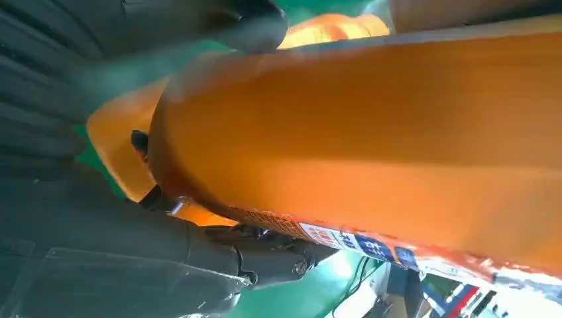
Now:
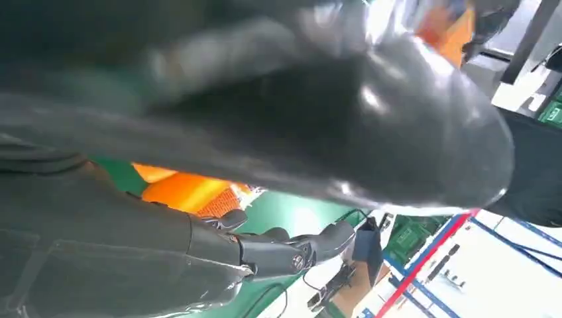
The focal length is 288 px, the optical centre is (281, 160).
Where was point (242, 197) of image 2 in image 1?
hidden
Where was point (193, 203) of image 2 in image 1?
hidden
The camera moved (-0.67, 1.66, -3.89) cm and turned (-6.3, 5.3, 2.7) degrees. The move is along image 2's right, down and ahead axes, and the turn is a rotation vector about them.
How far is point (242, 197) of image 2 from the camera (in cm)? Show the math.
In image 1: hidden, so can't triangulate
Depth by eye: about 32.9 cm
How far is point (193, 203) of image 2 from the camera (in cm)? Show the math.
In image 1: hidden, so can't triangulate
Depth by eye: about 28.6 cm
